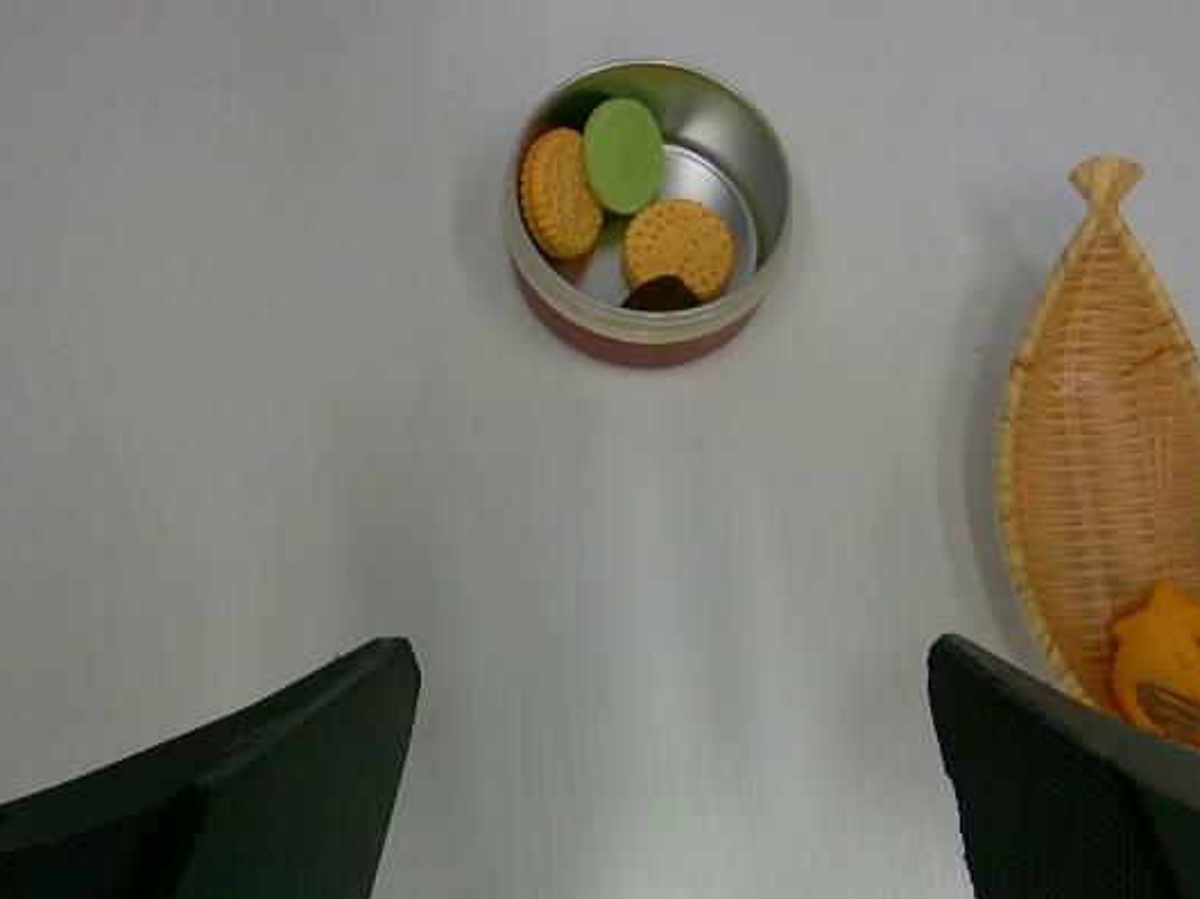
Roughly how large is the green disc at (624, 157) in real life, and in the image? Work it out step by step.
Actual size ≈ 4.4 cm
Edge pixels: (624, 100), (624, 213)
Apparent size = 213 - 100 = 113 px
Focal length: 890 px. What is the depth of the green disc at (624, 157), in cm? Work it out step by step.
Depth = focal length · actual size / apparent size = 890 · 4.4 / 113 = 34.7 cm
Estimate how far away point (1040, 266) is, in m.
0.410
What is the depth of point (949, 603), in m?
0.376
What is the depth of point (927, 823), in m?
0.358
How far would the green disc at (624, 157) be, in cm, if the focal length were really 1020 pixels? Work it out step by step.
Depth = focal length · actual size / apparent size = 1020 · 4.4 / 113 = 39.7 cm
